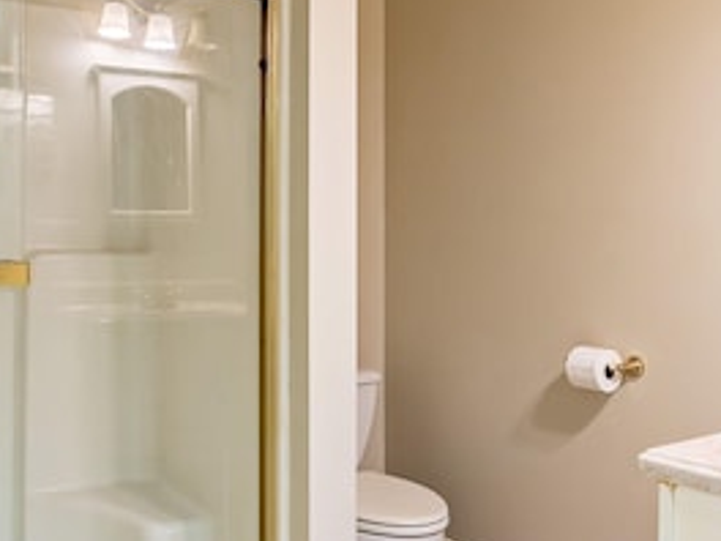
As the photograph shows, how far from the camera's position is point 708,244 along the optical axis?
6.74 feet

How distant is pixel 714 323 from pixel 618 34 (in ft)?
2.77

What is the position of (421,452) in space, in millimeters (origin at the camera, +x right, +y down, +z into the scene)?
(227, 665, 2982)

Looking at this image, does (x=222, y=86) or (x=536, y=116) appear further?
(x=536, y=116)

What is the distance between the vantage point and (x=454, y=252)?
2.81m

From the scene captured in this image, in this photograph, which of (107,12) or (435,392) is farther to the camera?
(435,392)

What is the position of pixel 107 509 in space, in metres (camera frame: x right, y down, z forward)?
(-0.61, 0.58, 1.98)

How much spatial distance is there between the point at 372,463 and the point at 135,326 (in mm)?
1387

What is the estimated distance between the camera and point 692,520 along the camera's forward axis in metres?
1.11

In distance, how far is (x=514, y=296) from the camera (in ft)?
8.50

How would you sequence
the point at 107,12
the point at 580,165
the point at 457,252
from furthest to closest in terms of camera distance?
the point at 457,252, the point at 580,165, the point at 107,12

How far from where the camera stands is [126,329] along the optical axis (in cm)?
200

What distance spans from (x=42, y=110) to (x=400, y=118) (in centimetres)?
153

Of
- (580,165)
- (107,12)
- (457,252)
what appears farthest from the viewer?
(457,252)

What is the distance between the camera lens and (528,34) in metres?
2.51

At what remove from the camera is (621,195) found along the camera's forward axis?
226 centimetres

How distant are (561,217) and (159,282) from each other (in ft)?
3.97

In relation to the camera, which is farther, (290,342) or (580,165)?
(580,165)

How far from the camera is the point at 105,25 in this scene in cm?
182

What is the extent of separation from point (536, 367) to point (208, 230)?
3.78ft

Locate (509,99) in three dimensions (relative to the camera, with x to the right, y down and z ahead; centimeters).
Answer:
(48, -56, 258)

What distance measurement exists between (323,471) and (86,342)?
2.14ft

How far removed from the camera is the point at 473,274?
2.74 meters
